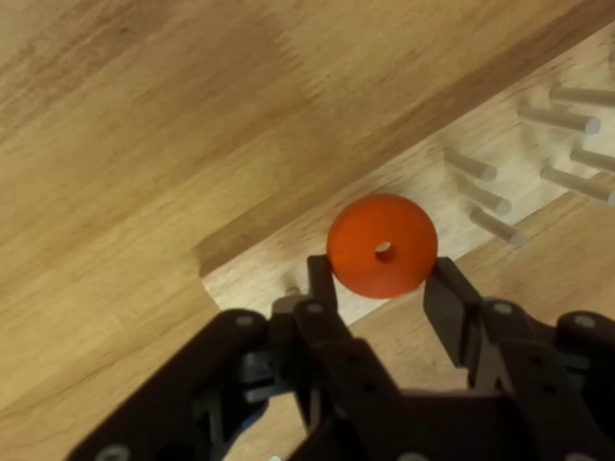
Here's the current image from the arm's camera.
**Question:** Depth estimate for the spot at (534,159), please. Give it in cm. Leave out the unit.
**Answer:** 19.0

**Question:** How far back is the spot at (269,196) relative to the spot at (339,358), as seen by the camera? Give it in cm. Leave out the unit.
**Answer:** 8.8

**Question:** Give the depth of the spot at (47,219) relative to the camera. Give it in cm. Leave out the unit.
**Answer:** 17.0

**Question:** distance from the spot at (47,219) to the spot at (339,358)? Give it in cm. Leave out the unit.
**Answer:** 12.9

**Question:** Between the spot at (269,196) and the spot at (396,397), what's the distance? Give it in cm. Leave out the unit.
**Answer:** 11.3

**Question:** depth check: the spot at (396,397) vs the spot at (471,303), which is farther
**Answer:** spot at (471,303)

